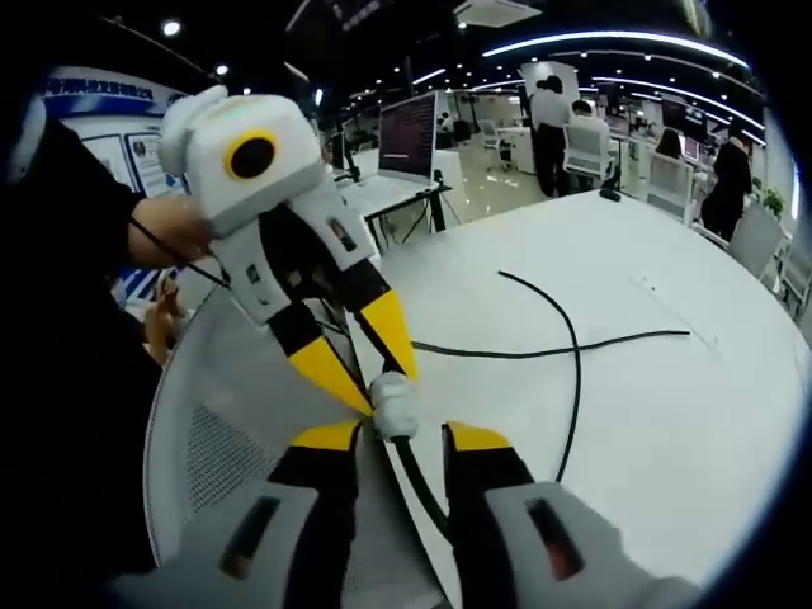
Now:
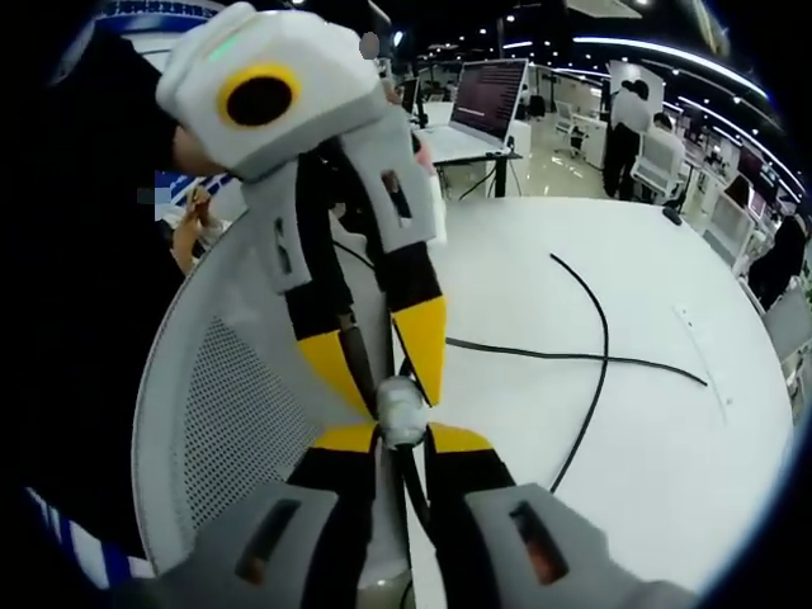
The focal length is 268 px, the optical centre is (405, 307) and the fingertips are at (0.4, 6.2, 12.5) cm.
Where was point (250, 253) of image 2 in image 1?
[216, 337]
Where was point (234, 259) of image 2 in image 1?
[204, 347]
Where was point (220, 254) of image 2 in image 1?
[191, 341]
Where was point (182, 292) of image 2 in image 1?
[162, 384]
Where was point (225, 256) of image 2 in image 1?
[195, 345]
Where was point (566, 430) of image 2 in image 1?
[558, 424]
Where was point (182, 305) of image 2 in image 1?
[164, 396]
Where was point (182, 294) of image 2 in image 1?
[163, 386]
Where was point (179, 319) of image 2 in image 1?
[165, 410]
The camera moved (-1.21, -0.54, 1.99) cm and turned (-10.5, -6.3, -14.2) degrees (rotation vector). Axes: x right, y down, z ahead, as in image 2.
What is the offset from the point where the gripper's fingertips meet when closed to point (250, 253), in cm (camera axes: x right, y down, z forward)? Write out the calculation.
Same point in image 1: (216, 337)
Lens distortion: too large to triangulate
Depth by eye ≈ 24.4 cm
Right of the camera ≈ -16.3 cm
Down from the camera ≈ -5.7 cm
From the fingertips = (right, down, depth) − fingertips = (-16.3, -5.7, 24.4) − (0.4, 6.2, 12.5) = (-16.7, -11.9, 11.9) cm
Between the fingers? no
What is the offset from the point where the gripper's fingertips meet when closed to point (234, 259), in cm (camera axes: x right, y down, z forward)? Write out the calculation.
Same point in image 1: (204, 347)
Lens distortion: too large to triangulate
Depth by eye ≈ 22.2 cm
Right of the camera ≈ -16.9 cm
Down from the camera ≈ -4.7 cm
From the fingertips = (right, down, depth) − fingertips = (-16.9, -4.7, 22.2) − (0.4, 6.2, 12.5) = (-17.3, -10.9, 9.7) cm
Between the fingers? no
